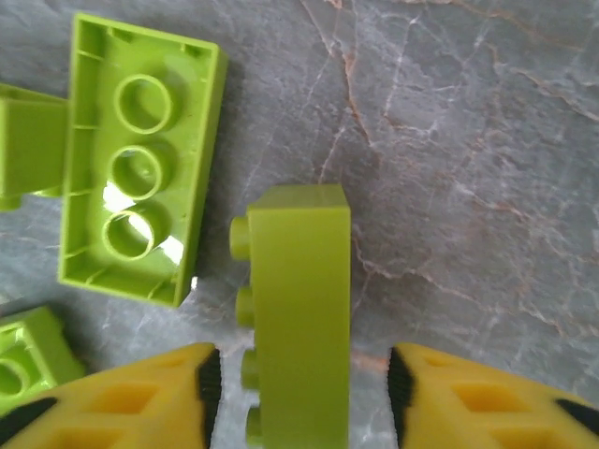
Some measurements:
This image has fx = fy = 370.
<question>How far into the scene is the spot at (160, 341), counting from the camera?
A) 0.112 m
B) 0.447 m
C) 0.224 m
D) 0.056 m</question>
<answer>A</answer>
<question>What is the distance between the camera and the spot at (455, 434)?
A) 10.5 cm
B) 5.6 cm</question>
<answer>B</answer>
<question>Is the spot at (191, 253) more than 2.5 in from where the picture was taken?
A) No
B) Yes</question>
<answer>B</answer>
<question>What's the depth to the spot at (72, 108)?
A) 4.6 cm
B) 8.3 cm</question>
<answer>B</answer>
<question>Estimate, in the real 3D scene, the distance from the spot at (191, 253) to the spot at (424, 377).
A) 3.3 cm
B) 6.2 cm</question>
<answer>B</answer>
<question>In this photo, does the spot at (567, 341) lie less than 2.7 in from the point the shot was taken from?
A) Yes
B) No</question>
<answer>B</answer>
